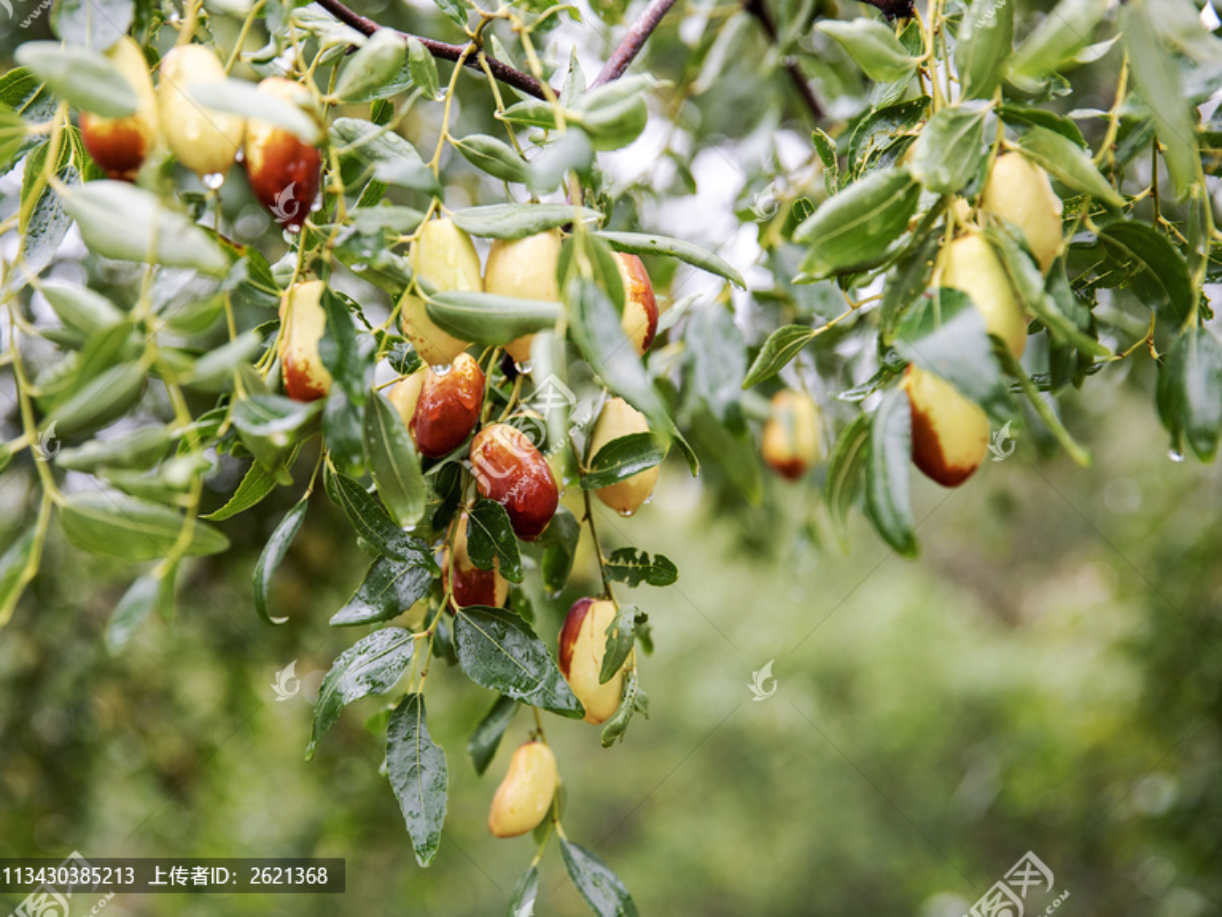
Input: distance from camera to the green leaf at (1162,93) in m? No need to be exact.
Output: about 0.27 m
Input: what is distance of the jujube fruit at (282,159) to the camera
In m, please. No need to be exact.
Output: about 0.30 m
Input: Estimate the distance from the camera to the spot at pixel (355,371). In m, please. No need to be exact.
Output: about 0.30 m
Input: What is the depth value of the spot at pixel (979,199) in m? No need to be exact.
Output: about 0.31 m
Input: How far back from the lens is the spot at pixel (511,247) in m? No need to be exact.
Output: about 0.33 m
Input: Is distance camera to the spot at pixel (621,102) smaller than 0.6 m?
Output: yep
